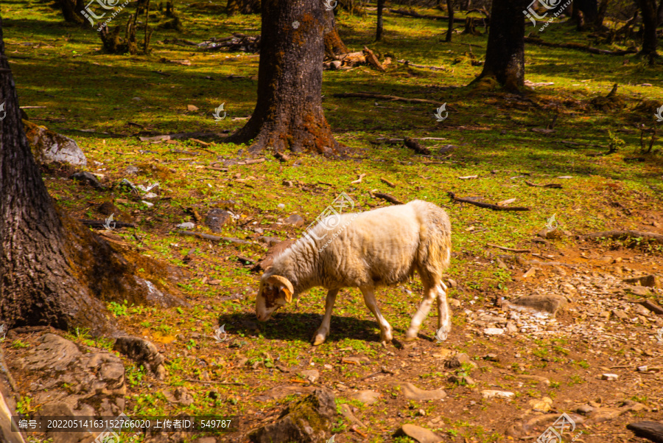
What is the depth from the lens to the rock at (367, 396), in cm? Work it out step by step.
Edges: (350, 397), (380, 393)
Actual span parallel to the image plane ≈ 27.4 cm
Span in pixels = √((380 − 350)² + (397 − 393)²) = 30 px
Focal length ≈ 490 px
Depth = focal length × actual span / span in pixels = 490 × 27.4 / 30 = 447.5 cm
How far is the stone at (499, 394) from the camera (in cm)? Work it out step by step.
Edges: (481, 393), (514, 393)
Actual span parallel to the image plane ≈ 31.2 cm
Span in pixels = 514 − 481 = 33 px
Depth = focal length × actual span / span in pixels = 490 × 31.2 / 33 = 463.3 cm
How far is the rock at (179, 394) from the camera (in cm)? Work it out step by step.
Edges: (161, 391), (192, 397)
Actual span parallel to the image plane ≈ 27.5 cm
Span in pixels = √((192 − 161)² + (397 − 391)²) = 32 px
Depth = focal length × actual span / span in pixels = 490 × 27.5 / 32 = 421.1 cm
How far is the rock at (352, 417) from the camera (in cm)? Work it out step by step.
Edges: (342, 403), (362, 426)
Actual span parallel to the image plane ≈ 26.2 cm
Span in pixels = √((362 − 342)² + (426 − 403)²) = 30 px
Depth = focal length × actual span / span in pixels = 490 × 26.2 / 30 = 427.9 cm
